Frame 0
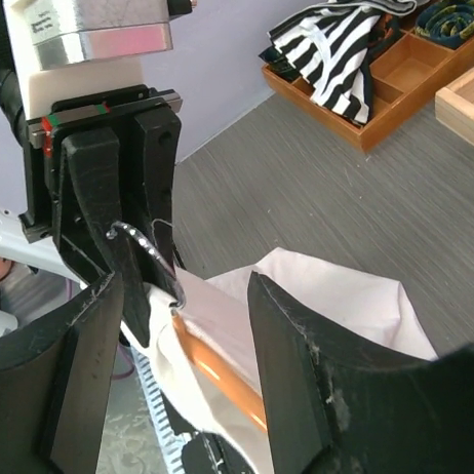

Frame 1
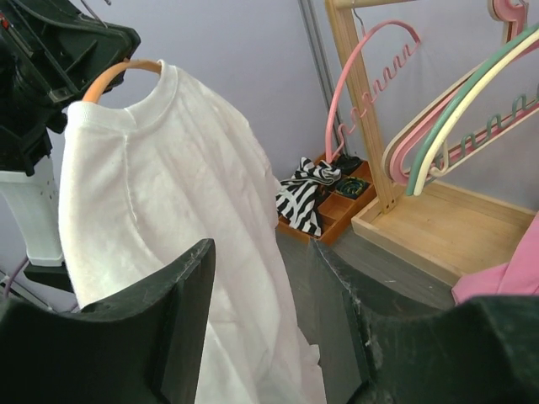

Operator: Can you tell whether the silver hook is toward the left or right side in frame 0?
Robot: Left.
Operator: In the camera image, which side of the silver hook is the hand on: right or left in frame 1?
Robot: Right.
